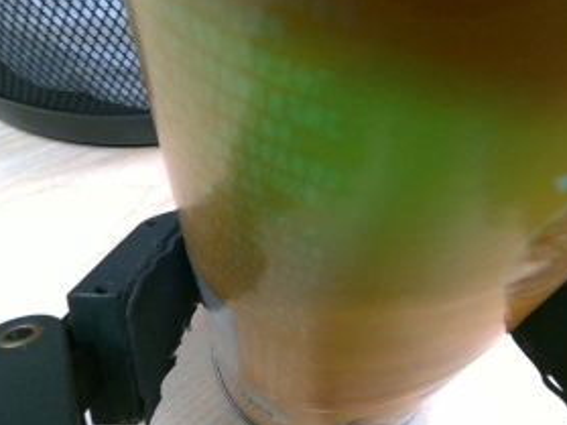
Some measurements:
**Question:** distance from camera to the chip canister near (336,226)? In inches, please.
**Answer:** About 1.8 in.

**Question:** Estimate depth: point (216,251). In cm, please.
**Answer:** It's 6.2 cm away.

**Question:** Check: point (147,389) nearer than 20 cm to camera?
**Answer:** yes

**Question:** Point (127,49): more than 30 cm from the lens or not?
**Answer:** no

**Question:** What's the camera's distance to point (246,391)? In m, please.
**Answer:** Its depth is about 0.092 m.

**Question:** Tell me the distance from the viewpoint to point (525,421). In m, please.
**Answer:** 0.123 m, roughly.

